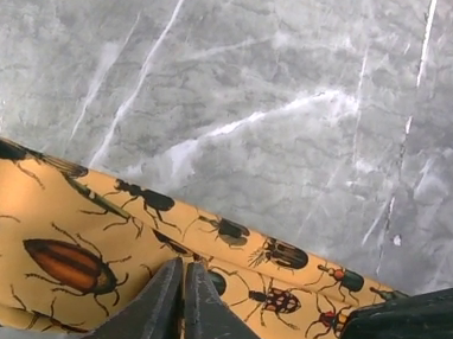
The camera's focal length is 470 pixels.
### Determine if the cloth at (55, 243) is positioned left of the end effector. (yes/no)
yes

